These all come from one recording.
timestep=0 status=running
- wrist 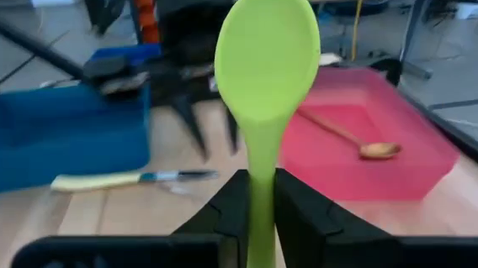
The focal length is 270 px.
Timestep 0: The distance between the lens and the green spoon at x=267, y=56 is 0.084 m.
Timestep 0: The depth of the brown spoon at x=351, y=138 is 0.424 m.
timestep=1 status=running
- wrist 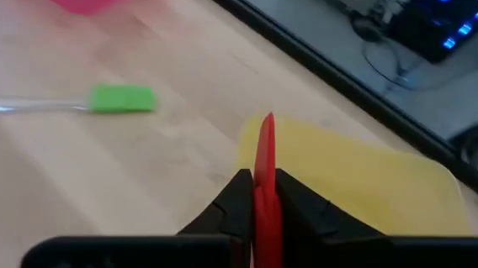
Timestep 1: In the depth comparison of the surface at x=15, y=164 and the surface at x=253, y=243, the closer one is the surface at x=253, y=243.
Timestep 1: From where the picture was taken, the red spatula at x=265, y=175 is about 0.089 m away.
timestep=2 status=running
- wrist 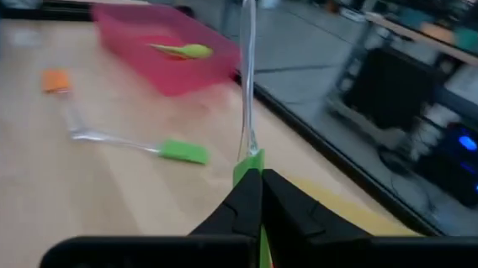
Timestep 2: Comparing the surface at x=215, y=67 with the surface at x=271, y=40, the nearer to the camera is the surface at x=215, y=67.
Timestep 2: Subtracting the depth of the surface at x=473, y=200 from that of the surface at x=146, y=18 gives -1.598 m.
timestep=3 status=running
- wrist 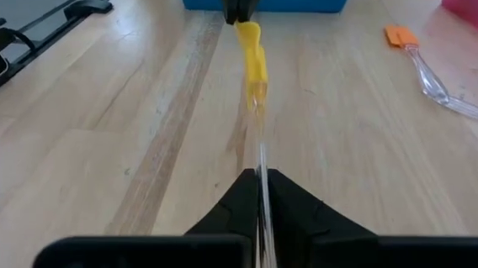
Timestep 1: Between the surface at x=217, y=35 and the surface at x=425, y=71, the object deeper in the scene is the surface at x=425, y=71.
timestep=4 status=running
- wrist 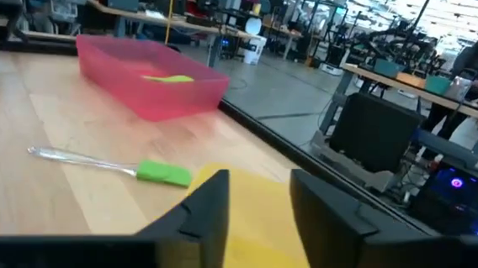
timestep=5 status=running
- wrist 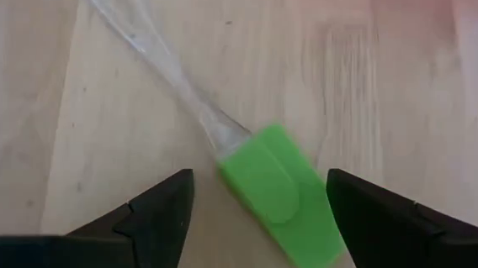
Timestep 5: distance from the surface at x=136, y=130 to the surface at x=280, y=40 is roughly 0.065 m
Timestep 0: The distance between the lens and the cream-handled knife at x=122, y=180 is 0.355 m.
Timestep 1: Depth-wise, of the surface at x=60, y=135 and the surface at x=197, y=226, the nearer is the surface at x=197, y=226.
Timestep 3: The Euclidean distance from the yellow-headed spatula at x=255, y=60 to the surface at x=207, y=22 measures 0.266 m.
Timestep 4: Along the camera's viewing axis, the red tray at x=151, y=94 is 0.392 m out.
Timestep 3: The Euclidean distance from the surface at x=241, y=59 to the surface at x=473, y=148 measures 0.216 m.
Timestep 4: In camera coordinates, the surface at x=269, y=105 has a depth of 3.374 m.
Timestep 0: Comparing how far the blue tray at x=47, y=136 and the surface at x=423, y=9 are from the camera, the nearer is the blue tray at x=47, y=136.
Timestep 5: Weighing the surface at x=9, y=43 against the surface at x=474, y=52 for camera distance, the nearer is the surface at x=9, y=43.
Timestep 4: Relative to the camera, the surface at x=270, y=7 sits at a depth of 5.038 m.
